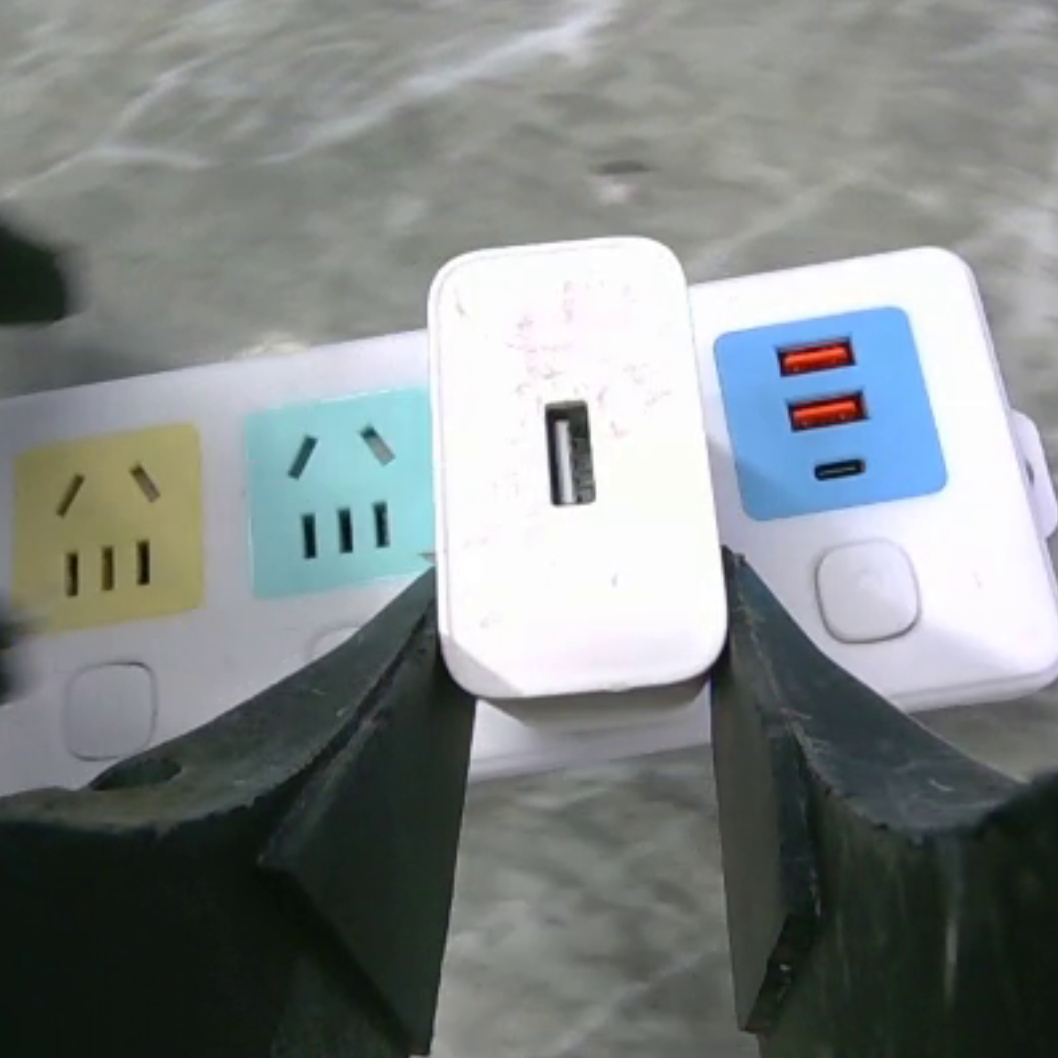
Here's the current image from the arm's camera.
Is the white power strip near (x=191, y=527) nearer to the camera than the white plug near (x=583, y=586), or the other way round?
Of the white plug near (x=583, y=586) and the white power strip near (x=191, y=527), the shallower in depth is the white plug.
